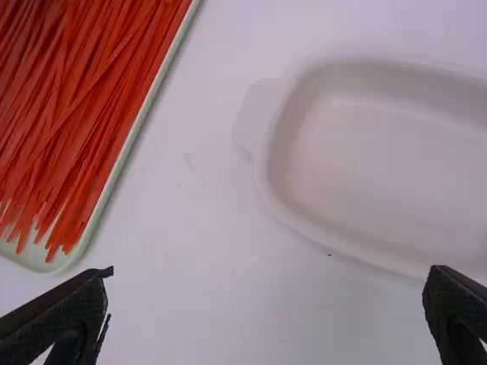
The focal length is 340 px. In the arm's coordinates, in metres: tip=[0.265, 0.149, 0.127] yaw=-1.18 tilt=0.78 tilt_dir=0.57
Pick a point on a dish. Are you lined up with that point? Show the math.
Dish: at (393, 169)
Going straight down, the gripper lands at: (306, 276)
Gap right in the picture ≈ 0.070 m
Gap up in the picture ≈ 0.077 m
Picture right, in the arm's axes = (cos(yaw), sin(yaw)) = (cos(-1.18), sin(-1.18)) = (0.381, -0.925)
Picture up, in the arm's axes = (-sin(yaw), cos(yaw)) = (0.925, 0.381)
Move = gap right * picture right + gap up * picture up = 0.070 * (0.381, -0.925) + 0.077 * (0.925, 0.381) = (0.098, -0.035) m
Target = tip + move = (0.265, 0.149) + (0.098, -0.035) = (0.363, 0.114) m
Distance to move = sqrt(0.098^2 + (-0.035)^2) = 0.104 m
Lined up (within 0.02 m)? 0.104 >= 0.02, so no
